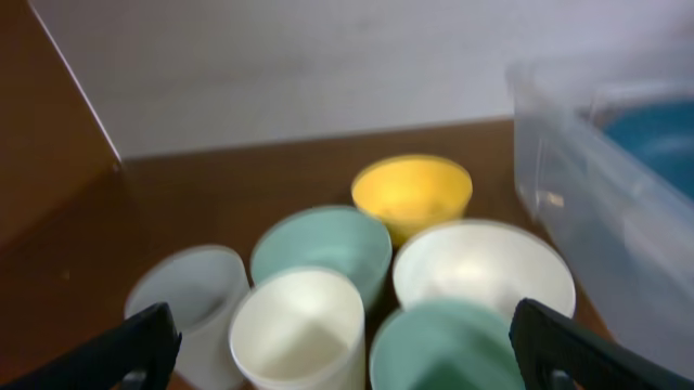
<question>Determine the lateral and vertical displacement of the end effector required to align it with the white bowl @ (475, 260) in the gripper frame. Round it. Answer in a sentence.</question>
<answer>The sideways and vertical offset from the gripper's axis to the white bowl @ (475, 260) is 11 cm to the right and 11 cm down.</answer>
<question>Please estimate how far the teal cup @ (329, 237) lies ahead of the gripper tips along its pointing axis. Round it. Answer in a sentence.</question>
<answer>The teal cup @ (329, 237) is 23 cm ahead.</answer>
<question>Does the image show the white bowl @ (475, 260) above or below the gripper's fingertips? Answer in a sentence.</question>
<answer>In the image, the white bowl @ (475, 260) is above the gripper's fingertips.</answer>
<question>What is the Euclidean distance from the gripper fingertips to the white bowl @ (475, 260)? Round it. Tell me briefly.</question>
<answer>Looks like 23 cm.</answer>
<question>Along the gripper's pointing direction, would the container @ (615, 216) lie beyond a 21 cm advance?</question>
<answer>no</answer>
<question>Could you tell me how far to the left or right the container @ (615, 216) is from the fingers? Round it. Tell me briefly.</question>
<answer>Roughly 16 cm to the right for the container @ (615, 216).</answer>
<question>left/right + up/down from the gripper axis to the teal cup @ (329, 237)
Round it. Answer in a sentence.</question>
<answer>The sideways and vertical offset from the gripper's axis to the teal cup @ (329, 237) is 2 cm to the left and 12 cm down.</answer>
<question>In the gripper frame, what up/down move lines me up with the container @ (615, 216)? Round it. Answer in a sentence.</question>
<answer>The up/down offset of the container @ (615, 216) from the tool axis, in the tool frame, is 3 cm down.</answer>
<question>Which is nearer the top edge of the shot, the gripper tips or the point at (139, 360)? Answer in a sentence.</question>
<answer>The gripper tips are closer to the top edge than the point at (139, 360).</answer>
